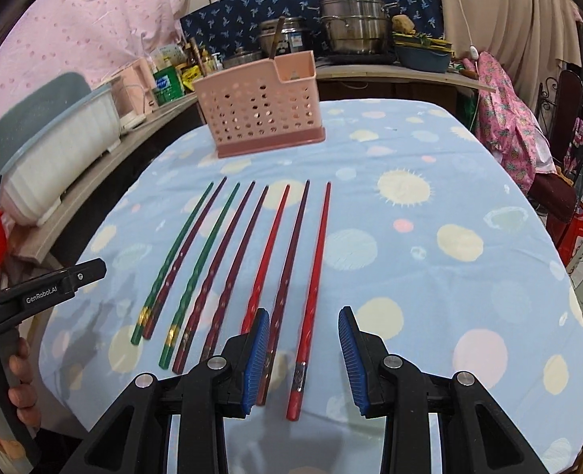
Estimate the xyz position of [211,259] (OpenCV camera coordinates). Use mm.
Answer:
(-79, 21, 237)

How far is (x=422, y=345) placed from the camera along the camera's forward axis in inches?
5.47

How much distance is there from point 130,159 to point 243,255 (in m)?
0.749

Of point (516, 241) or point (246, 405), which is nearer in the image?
point (246, 405)

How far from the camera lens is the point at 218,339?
0.574 ft

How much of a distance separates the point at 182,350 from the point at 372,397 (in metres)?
0.165

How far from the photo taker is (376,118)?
404mm

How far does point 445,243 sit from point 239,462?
236 mm

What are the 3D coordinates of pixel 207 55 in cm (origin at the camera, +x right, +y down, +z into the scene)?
(-45.7, -97.5, 100.4)

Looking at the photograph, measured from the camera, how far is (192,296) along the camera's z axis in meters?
0.210

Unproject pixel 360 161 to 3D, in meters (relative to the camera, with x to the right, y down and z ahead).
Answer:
(0.089, -0.100, 0.304)

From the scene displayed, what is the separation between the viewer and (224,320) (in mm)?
187

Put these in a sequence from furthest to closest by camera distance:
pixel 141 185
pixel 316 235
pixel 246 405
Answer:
pixel 141 185 → pixel 316 235 → pixel 246 405

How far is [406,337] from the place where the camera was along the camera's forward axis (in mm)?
146

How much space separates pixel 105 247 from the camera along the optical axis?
309 millimetres

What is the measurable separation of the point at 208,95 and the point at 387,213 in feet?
1.021

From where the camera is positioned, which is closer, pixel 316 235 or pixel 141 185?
pixel 316 235

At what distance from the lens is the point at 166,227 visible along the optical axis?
11.72 inches

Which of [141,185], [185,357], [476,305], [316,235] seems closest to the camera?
[476,305]

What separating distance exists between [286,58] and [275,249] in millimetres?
311

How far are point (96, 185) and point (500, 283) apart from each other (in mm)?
652

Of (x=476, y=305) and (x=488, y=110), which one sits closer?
(x=476, y=305)

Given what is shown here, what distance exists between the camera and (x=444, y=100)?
72.7 centimetres
